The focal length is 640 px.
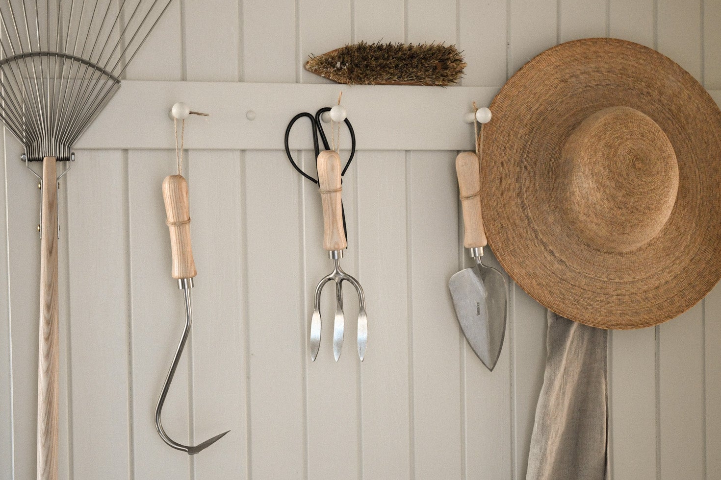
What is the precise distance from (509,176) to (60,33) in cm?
84

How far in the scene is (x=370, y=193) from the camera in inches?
49.1

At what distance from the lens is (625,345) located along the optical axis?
1.30 m

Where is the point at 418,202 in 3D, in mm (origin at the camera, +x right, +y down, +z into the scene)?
(115, -74, 1256)

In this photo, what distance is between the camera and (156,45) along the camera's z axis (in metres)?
1.21

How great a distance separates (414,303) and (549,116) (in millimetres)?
450

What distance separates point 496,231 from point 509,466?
0.48 meters

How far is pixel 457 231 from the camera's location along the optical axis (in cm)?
126

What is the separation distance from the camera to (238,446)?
121 centimetres

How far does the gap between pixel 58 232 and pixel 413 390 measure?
71cm

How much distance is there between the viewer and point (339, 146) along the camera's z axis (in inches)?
48.2

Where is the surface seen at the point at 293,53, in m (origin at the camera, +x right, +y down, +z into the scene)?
(-0.13, -0.35, 1.23)

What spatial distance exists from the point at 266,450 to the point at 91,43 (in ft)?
2.65

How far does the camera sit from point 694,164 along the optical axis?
1252mm

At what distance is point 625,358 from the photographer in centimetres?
130

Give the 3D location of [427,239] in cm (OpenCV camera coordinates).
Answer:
(13, 0, 126)

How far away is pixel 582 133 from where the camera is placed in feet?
3.82

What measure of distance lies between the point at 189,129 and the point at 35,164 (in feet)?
0.88
